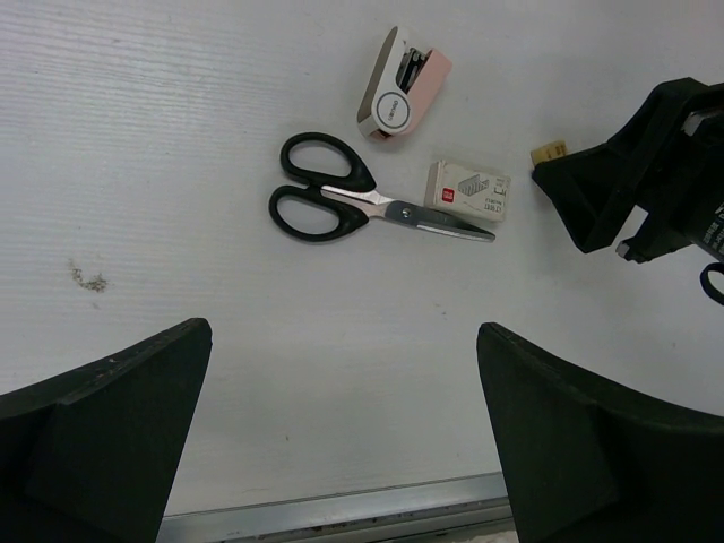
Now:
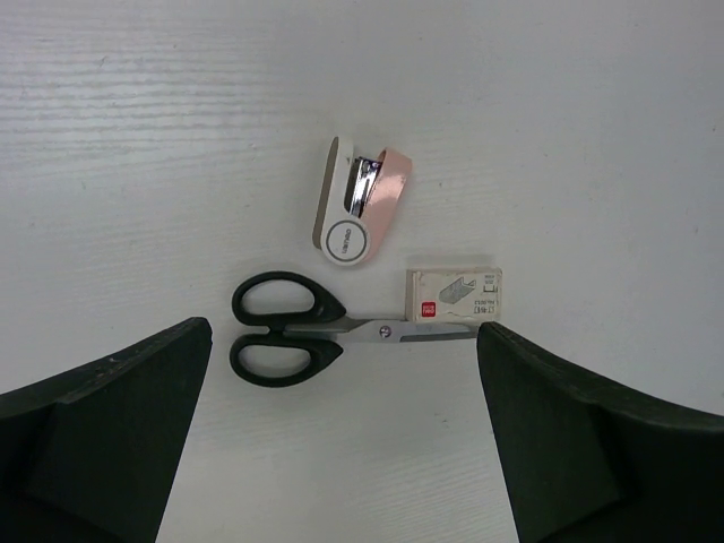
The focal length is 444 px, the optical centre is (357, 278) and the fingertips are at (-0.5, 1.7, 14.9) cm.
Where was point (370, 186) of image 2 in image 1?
[415, 75]
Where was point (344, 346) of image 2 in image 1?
[369, 217]
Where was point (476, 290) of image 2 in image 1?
[488, 189]
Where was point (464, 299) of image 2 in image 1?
[477, 194]
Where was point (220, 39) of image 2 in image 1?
out of view
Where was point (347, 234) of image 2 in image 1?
[394, 104]
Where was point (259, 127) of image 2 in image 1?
[328, 11]
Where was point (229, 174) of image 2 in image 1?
[295, 44]
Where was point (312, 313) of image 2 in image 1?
[347, 181]
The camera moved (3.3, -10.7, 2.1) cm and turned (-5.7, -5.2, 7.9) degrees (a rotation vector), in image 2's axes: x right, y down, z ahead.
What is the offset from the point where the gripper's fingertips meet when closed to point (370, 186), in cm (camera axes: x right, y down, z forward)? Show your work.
In image 1: (415, 75)
Lens distortion: small
Corrected for the turn = (415, 75) rotated by (5.7, 5.2, -7.9) degrees = (427, 6)
Disparity in y = 6 − 186 = -180 px
Pixels from centre = 6 − 278 = -272 px
Depth = (focal length × move down − pixels from centre × move ahead) ÷ disparity = (444 × (-10.7) − (-272) × 2.1) ÷ (-180) = (-4750.8 − (-571.2)) ÷ (-180) = -4179.6 ÷ (-180) = 23.2 cm
Right of the camera = (x − centre x) × depth ÷ focal length = (370 − 357) × 23.2 ÷ 444 = 0.7 cm
Down from the camera = (y − centre y) × depth ÷ focal length = (186 − 278) × 23.2 ÷ 444 = -4.8 cm
From the fingertips = (right, down, depth) − fingertips = (0.7, -4.8, 23.2) − (-0.5, 1.7, 14.9) = (1.2, -6.5, 8.3) cm
Between the fingers? no
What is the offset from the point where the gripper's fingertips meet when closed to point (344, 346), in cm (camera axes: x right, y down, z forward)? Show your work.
In image 1: (369, 217)
Lens distortion: small
Corrected for the turn = (369, 217) rotated by (5.7, 5.2, -7.9) degrees = (398, 167)
Disparity in y = 167 − 346 = -179 px
Pixels from centre = 167 − 278 = -111 px
Depth = (focal length × move down − pixels from centre × move ahead) ÷ disparity = (444 × (-10.7) − (-111) × 2.1) ÷ (-179) = (-4750.8 − (-233.1)) ÷ (-179) = -4517.7 ÷ (-179) = 25.2 cm
Right of the camera = (x − centre x) × depth ÷ focal length = (344 − 357) × 25.2 ÷ 444 = -0.7 cm
Down from the camera = (y − centre y) × depth ÷ focal length = (346 − 278) × 25.2 ÷ 444 = 3.9 cm
From the fingertips = (right, down, depth) − fingertips = (-0.7, 3.9, 25.2) − (-0.5, 1.7, 14.9) = (-0.2, 2.2, 10.3) cm
Between the fingers? no
